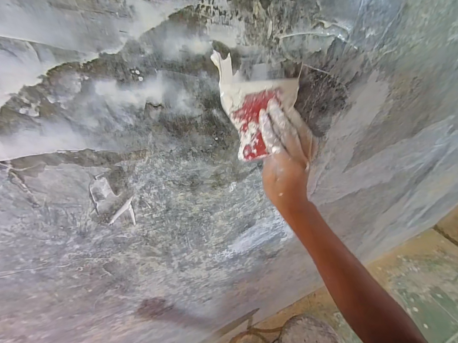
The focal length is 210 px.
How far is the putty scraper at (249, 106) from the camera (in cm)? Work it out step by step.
Opposite edges: (213, 50), (263, 157)
True span: about 16.1 cm
Apparent span = sqrt((263 - 213)^2 + (157 - 50)^2) = 118 px
Distance = focal length * true span / apparent span = 210 * 16.1 / 118 = 28.7 cm
